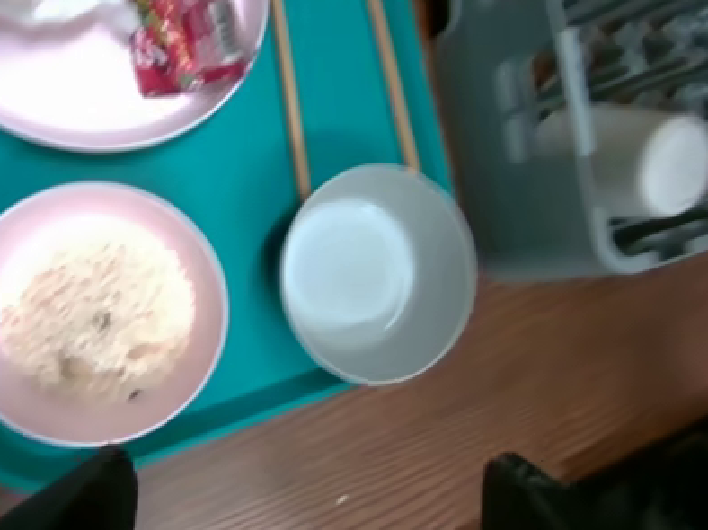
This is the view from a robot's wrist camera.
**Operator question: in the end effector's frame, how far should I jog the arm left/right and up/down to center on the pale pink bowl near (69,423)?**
left 114 mm, down 114 mm

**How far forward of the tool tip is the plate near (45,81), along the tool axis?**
239 mm

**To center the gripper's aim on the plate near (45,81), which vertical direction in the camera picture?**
up

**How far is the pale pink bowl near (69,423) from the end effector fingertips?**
216 mm

